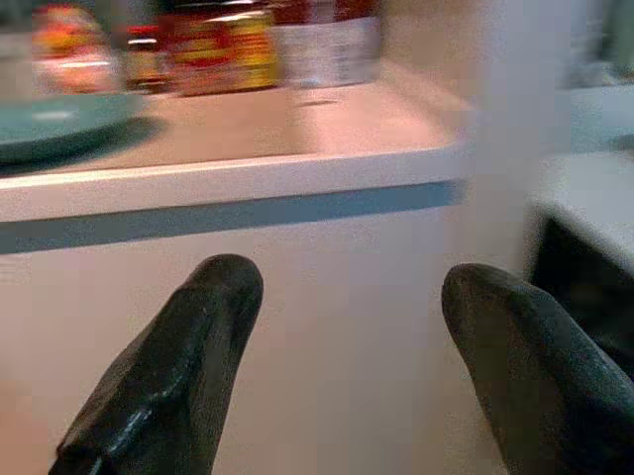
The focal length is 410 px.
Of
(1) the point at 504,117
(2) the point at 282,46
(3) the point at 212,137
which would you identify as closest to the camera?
(1) the point at 504,117

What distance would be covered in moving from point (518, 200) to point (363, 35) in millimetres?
355

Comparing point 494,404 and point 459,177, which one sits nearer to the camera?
point 494,404

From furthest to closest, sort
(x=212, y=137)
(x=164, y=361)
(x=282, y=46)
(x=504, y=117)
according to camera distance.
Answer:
(x=282, y=46), (x=212, y=137), (x=504, y=117), (x=164, y=361)

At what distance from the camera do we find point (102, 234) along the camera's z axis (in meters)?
0.376

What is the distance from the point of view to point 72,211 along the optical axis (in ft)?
1.150

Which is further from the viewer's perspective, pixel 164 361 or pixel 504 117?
pixel 504 117

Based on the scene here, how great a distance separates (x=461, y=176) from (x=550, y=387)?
33.8cm

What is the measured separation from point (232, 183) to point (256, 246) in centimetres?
7.6

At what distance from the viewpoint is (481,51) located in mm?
315

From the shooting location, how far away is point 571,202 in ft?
1.508

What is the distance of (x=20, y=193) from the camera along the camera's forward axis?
0.339 m

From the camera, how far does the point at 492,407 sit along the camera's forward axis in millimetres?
80

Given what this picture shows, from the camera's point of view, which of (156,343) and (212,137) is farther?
(212,137)

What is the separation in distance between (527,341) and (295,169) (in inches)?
11.79

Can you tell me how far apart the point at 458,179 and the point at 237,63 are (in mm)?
414

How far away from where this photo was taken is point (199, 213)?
14.72 inches

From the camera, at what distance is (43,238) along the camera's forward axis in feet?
1.224

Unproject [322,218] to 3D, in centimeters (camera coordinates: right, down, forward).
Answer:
(0.3, -1.8, 39.0)

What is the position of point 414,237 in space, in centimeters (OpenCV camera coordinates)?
(9.7, 0.0, 41.1)

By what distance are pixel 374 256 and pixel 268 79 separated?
1.182ft

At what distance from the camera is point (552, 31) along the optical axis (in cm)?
30.9

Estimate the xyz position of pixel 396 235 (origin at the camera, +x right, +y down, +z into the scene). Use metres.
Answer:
(0.078, -0.002, 0.409)
